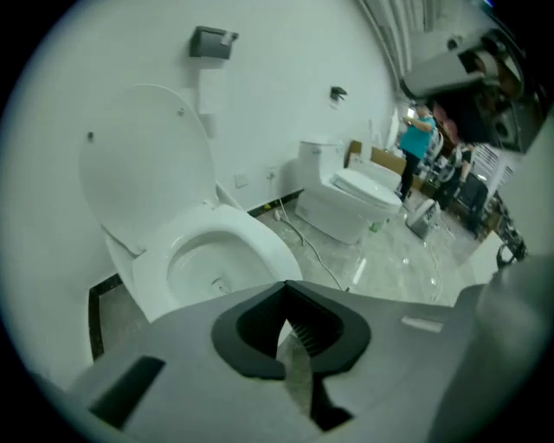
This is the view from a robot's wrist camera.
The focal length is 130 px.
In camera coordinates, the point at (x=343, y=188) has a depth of 71.7 cm.
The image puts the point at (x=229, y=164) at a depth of 68.6 cm.
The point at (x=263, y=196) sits 101.8 cm from the camera.
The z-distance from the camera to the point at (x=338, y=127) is 119.1 cm.
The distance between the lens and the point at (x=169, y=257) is 27.3 cm.
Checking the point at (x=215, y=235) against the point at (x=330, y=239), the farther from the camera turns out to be the point at (x=330, y=239).
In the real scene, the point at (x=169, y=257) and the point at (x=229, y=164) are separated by 58.5 cm, point to point.
